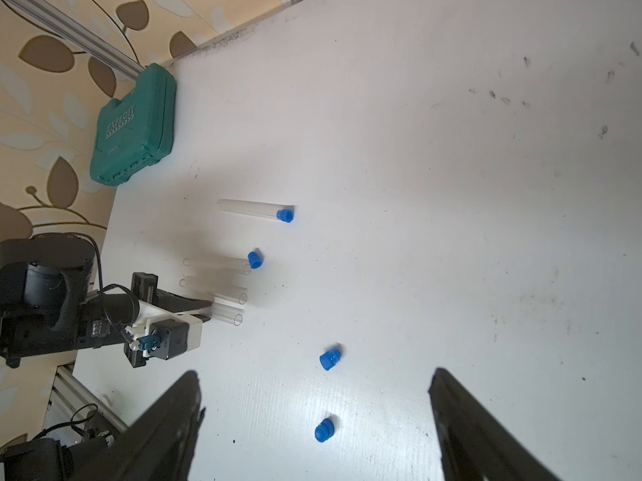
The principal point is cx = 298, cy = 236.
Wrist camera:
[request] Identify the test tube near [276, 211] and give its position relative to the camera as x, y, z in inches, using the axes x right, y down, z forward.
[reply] -1.8, -1.0, 15.4
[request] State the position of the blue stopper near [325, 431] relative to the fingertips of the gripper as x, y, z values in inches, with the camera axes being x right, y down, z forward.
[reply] 0.7, 5.6, 7.4
